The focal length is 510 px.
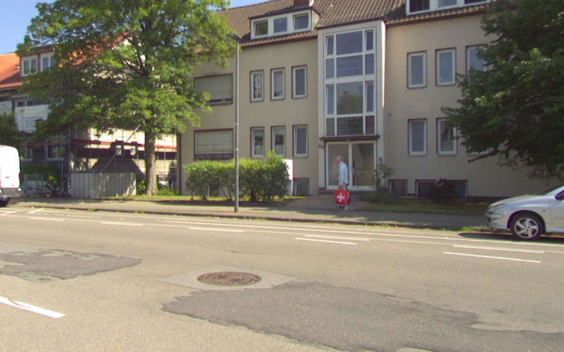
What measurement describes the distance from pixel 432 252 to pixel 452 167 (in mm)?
14006

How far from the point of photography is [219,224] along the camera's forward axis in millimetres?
14063

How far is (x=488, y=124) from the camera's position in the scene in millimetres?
15523

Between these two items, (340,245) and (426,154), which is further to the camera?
(426,154)

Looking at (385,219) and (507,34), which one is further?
(507,34)

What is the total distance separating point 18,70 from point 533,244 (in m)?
34.9

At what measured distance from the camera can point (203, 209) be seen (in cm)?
1838

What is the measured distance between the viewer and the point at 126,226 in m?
13.1

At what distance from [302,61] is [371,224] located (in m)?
12.2

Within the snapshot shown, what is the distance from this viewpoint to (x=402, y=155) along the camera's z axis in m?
23.2

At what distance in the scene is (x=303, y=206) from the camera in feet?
62.5

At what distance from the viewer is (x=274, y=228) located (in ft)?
43.3

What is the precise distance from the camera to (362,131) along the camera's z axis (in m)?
24.8

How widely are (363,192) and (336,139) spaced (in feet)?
10.7

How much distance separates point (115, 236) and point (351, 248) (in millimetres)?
4917

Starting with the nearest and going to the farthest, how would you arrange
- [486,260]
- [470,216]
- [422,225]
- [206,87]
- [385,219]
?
[486,260]
[422,225]
[385,219]
[470,216]
[206,87]

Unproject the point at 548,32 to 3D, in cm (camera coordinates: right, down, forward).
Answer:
(788, -423, 1679)

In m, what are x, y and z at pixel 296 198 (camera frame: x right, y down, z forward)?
(0.57, 0.93, 22.34)

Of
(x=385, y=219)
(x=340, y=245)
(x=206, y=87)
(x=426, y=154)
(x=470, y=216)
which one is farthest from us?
(x=206, y=87)

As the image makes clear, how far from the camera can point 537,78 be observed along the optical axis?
49.7 feet

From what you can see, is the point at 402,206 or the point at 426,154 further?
the point at 426,154

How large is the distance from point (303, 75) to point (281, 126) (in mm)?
2639

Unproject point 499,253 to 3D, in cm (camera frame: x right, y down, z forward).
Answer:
(362, 128, 945)
